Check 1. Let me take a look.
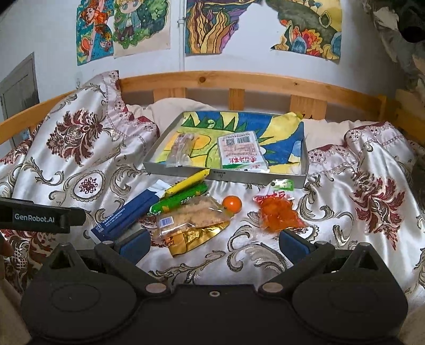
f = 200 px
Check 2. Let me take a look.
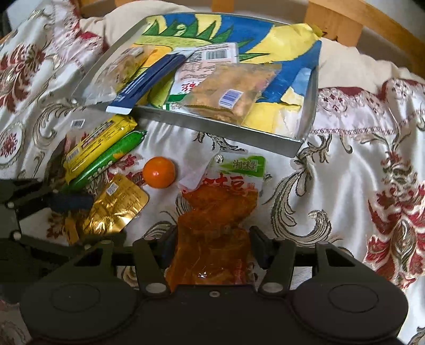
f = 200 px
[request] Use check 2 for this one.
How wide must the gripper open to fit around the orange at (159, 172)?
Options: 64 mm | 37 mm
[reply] 37 mm
